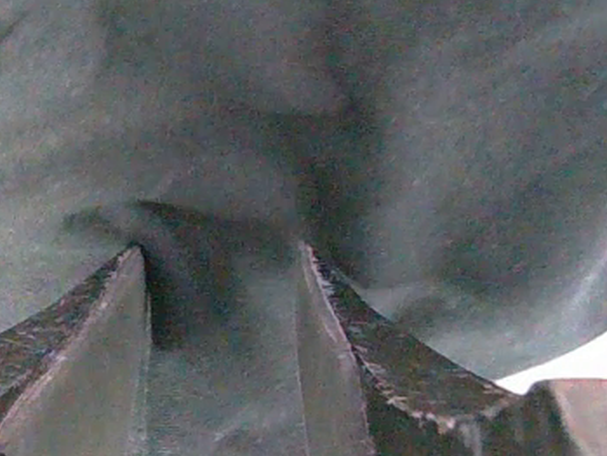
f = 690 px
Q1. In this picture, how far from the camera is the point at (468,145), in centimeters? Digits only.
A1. 14.3

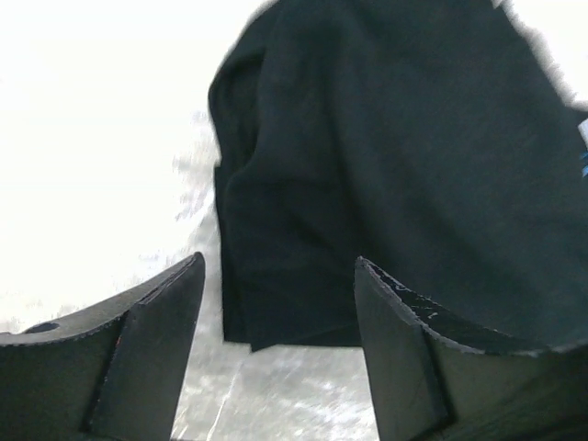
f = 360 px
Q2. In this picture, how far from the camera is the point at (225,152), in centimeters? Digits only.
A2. 18.6

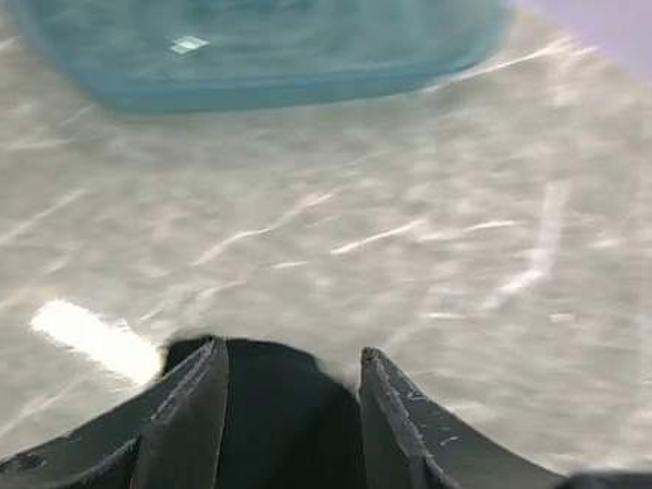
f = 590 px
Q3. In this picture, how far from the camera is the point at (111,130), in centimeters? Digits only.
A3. 43.1

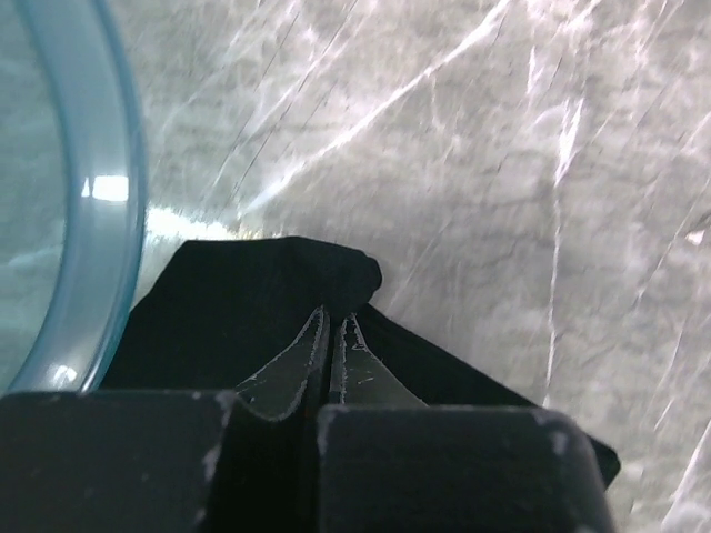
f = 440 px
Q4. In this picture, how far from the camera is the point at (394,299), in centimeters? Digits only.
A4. 15.6

